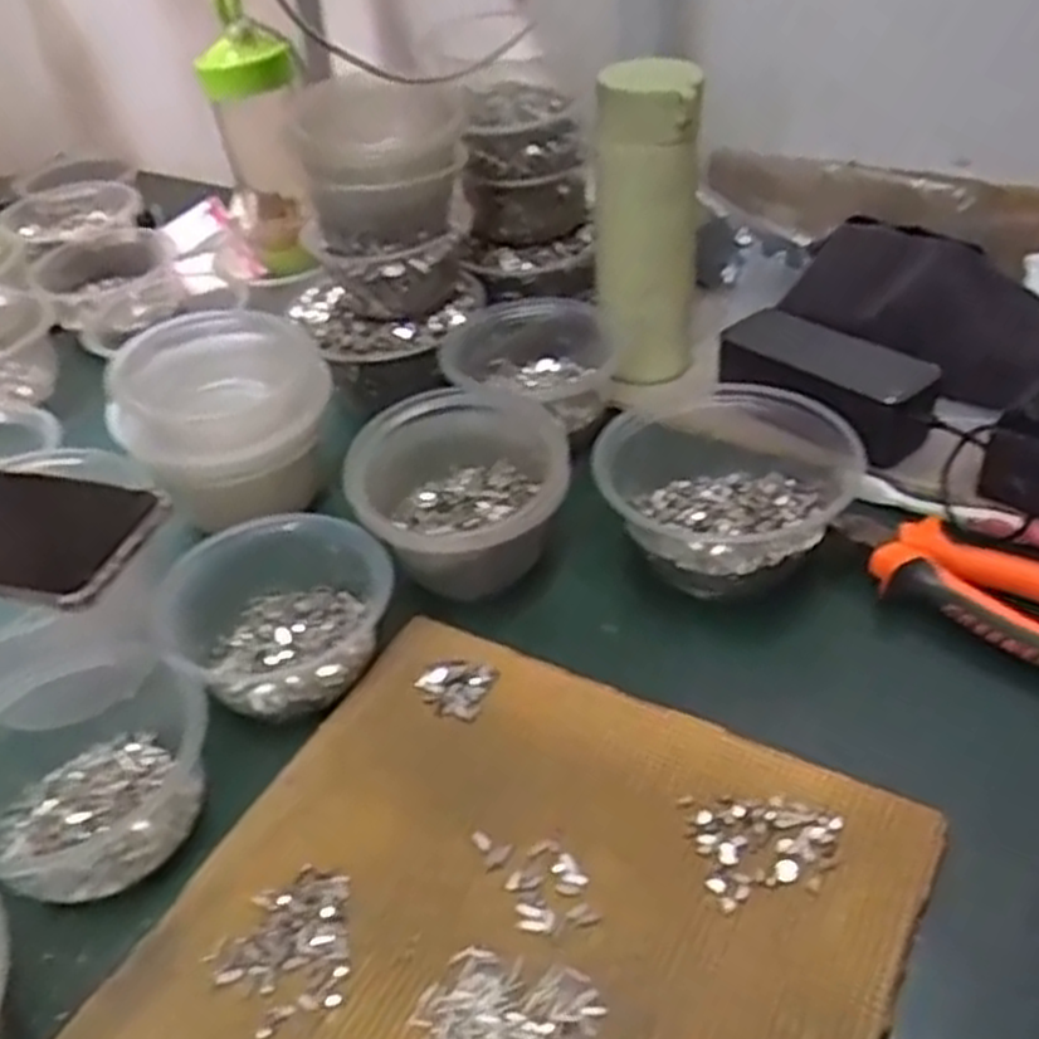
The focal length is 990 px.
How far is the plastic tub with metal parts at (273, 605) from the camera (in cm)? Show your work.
Edges: (155, 602), (390, 602)
True span ≈ 12.0 cm
Span in the image = 390 − 155 = 235 px
Depth = focal length × true span / span in the image = 990 × 12.0 / 235 = 50.6 cm
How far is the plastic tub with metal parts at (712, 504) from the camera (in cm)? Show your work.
Edges: (591, 468), (867, 468)
True span ≈ 15.6 cm
Span in the image = 867 − 591 = 276 px
Depth = focal length × true span / span in the image = 990 × 15.6 / 276 = 56.0 cm
